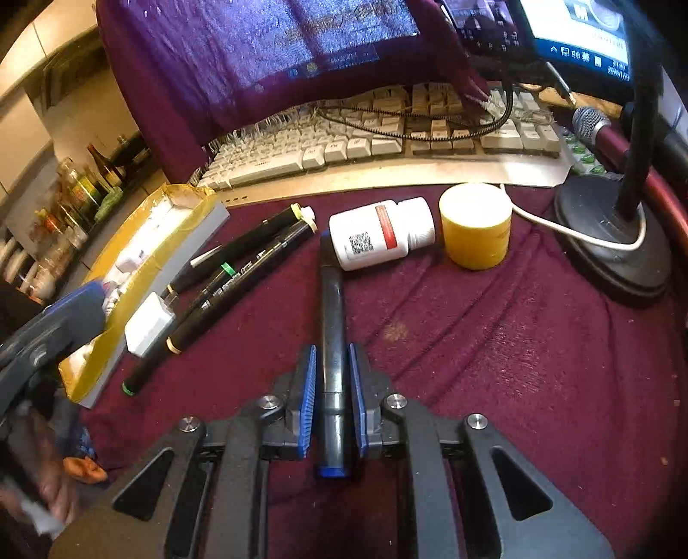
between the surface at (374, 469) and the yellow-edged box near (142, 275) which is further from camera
The yellow-edged box near (142, 275)
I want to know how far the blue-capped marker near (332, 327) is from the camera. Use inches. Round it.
About 5 inches
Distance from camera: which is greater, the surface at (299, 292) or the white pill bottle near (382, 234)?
The surface at (299, 292)
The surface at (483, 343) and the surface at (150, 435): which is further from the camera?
The surface at (150, 435)
